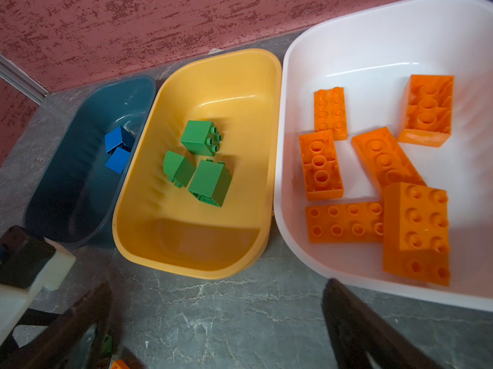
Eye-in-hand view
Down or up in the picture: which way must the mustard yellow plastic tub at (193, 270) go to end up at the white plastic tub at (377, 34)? up
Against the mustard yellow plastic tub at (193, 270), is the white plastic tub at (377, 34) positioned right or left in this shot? right
